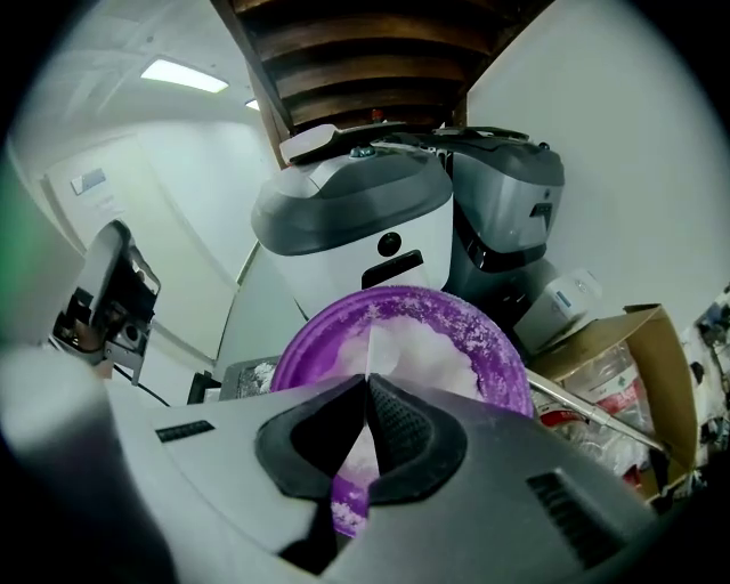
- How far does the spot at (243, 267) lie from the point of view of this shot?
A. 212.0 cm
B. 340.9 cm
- A. 212.0 cm
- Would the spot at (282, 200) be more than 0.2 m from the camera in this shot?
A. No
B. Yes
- B. Yes
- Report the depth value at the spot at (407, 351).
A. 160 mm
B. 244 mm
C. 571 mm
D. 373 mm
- A. 160 mm
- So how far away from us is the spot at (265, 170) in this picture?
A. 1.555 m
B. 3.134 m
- B. 3.134 m
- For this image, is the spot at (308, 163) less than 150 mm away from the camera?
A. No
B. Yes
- A. No
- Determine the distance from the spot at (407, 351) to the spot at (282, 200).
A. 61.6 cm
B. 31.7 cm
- B. 31.7 cm
